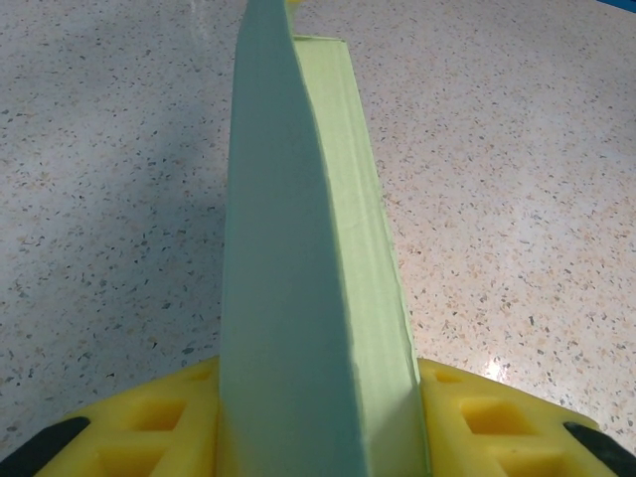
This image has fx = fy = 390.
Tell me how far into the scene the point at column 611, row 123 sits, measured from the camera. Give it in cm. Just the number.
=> 32.9
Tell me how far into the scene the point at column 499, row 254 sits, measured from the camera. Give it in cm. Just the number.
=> 23.7
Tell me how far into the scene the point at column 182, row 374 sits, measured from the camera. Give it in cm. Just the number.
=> 8.2
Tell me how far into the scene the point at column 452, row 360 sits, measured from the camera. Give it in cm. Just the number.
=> 19.7
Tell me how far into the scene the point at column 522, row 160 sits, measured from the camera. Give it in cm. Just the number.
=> 28.8
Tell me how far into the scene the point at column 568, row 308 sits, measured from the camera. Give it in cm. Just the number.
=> 22.2
